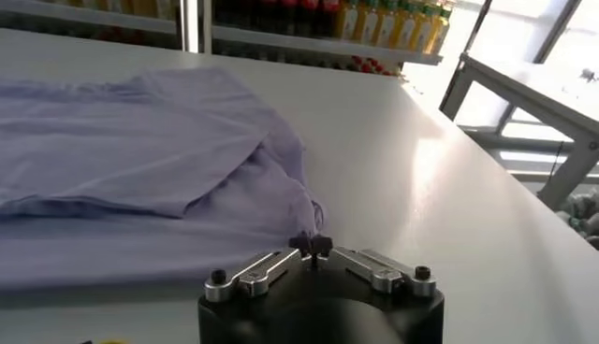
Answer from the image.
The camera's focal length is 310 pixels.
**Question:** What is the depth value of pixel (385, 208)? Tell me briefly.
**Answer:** Maybe 30.8 cm.

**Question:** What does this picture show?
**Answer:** A robot gripper is at the edge of a piece of light purple-blue fabric lying on a white table, with shelves of bottles in the background.

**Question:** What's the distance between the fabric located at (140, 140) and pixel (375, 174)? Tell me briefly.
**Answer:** 25.8 cm

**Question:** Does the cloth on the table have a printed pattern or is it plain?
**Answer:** The cloth looks plain, with only folds and creases visible.

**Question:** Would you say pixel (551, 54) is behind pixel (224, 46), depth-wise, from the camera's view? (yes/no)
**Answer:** yes

